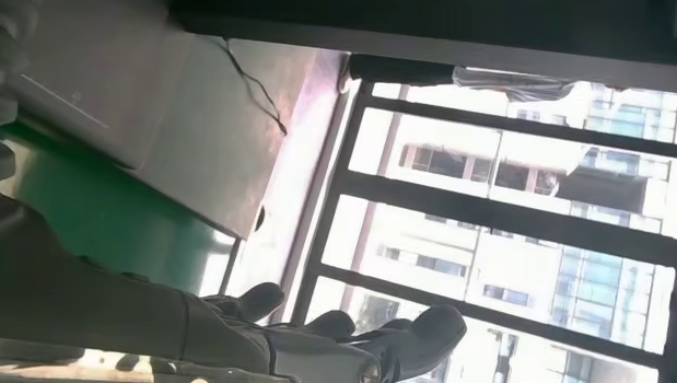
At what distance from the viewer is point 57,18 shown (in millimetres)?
338

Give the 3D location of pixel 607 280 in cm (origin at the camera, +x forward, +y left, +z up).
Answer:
(231.2, -133.5, -44.3)

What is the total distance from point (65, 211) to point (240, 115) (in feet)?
0.876

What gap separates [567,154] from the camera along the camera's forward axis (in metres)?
2.579

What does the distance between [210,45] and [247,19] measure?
13.4 cm

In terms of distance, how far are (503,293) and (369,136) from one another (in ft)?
4.001

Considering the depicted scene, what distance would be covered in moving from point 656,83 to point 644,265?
2.372 metres

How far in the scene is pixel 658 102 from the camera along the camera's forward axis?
2539mm

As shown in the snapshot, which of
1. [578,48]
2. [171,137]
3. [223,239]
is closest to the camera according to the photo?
[578,48]

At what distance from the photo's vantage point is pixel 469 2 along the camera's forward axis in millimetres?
381

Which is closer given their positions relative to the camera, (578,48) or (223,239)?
(578,48)

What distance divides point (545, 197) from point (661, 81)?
236.8 cm

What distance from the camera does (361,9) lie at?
40.6 centimetres

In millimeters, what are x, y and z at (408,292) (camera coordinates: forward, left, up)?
(2561, -383, -554)

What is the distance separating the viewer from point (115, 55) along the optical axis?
39.5cm

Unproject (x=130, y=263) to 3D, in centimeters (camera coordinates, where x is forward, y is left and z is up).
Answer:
(55.3, 24.6, -8.5)

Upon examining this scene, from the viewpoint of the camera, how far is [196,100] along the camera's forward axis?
548mm

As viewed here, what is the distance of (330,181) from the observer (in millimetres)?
2900

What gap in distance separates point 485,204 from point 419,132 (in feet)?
1.951

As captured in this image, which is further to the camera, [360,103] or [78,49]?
[360,103]

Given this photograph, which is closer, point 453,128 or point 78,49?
point 78,49

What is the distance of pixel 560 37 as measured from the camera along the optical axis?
35.1 cm

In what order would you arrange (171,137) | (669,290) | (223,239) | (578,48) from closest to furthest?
(578,48), (171,137), (223,239), (669,290)
